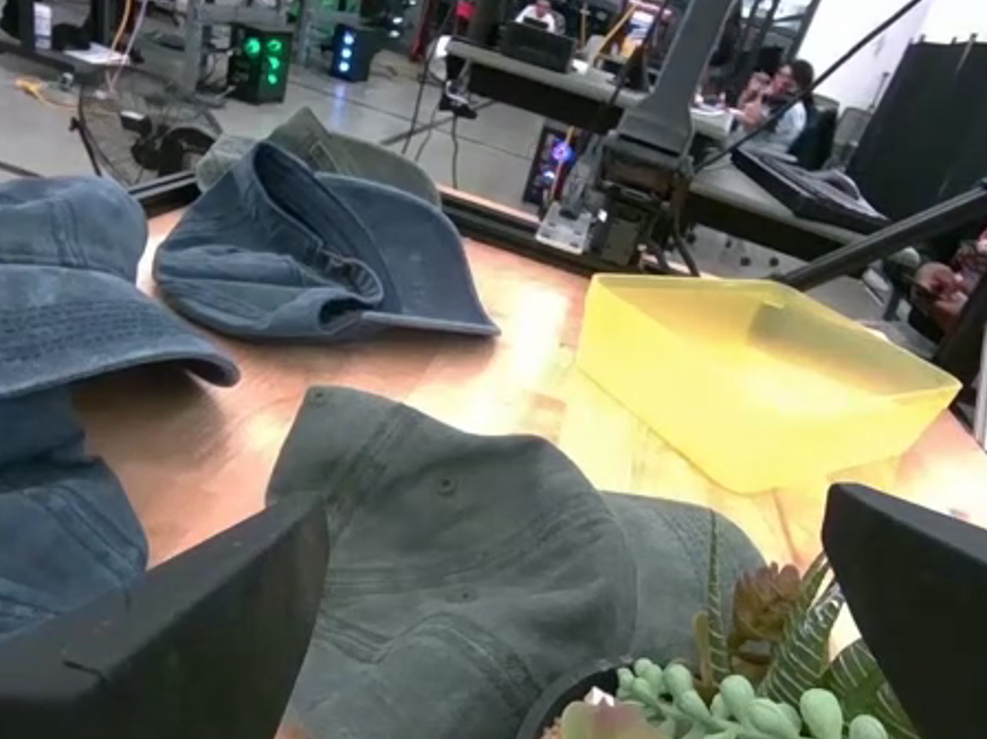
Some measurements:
1. Would a person facing the camera see the grey-green hat at <508, 577> to the left of the small potted succulent at <772, 711>?
no
2. Judged from the camera's view, is the sentence 'the small potted succulent at <772, 711> is not on the gripper's left' false or true?
true
3. Between the blue hat at <308, 256> and the grey-green hat at <508, 577>, which has the larger pixel column number, counting from the image's left edge: the blue hat at <308, 256> or the grey-green hat at <508, 577>?
the grey-green hat
4. Would a rightward sideways sweep of the gripper, in the camera's view, be the direction that could clip the blue hat at <308, 256>?
no
5. After a quarter turn clockwise of the image, which of the blue hat at <308, 256> or the small potted succulent at <772, 711> lies closer to the right edge?
the blue hat
